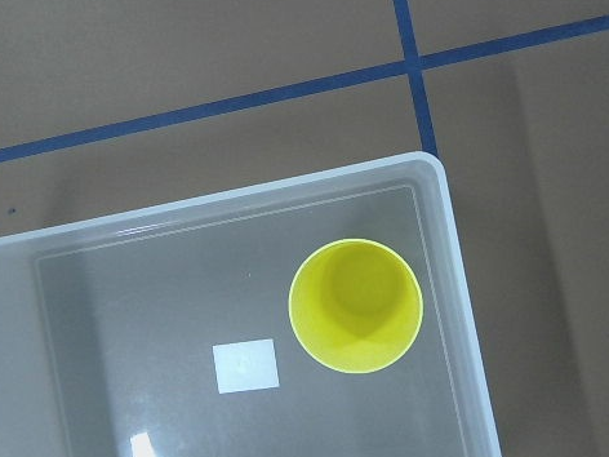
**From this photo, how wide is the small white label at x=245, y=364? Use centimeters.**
Around 4.4 centimeters.

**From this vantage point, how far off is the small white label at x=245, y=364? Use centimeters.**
Around 43.1 centimeters.

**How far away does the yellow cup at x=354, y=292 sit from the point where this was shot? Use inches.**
Around 16.5 inches.

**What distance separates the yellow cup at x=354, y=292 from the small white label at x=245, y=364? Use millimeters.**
Around 95 millimeters.

